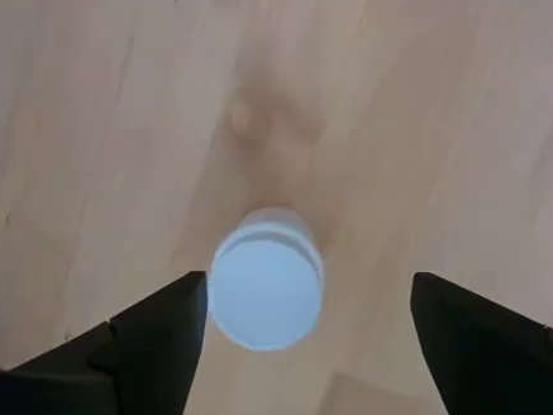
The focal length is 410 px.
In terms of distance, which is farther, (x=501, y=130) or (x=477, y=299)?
(x=501, y=130)

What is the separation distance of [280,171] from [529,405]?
0.456 feet

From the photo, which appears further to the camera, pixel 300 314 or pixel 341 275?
pixel 341 275

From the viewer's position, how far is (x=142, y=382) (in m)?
0.066

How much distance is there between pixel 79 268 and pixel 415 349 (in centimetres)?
16.8

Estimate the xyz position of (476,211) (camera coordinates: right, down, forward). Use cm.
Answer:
(9.3, 0.2, 19.3)

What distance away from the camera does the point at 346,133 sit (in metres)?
0.188

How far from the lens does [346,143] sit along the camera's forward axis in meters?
0.188

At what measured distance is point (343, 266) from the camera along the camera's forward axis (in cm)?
19.5

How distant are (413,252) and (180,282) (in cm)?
13.2

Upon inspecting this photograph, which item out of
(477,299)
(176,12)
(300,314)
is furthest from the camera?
(176,12)

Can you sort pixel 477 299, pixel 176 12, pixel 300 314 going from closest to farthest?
pixel 477 299
pixel 300 314
pixel 176 12

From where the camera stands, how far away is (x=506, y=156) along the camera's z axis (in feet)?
0.626

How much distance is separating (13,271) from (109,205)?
0.193 feet

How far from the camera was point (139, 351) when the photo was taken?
0.065 metres

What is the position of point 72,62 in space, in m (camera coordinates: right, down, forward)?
(-0.092, -0.065, 0.181)

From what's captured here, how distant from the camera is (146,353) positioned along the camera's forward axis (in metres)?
0.067

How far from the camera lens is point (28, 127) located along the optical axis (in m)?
0.184

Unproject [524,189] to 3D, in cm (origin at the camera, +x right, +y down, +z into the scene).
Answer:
(11.4, -0.8, 19.3)

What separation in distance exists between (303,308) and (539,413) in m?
0.070

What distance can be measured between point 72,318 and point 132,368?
0.513 ft

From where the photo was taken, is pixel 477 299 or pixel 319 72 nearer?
pixel 477 299

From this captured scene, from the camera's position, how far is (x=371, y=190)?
0.191 meters
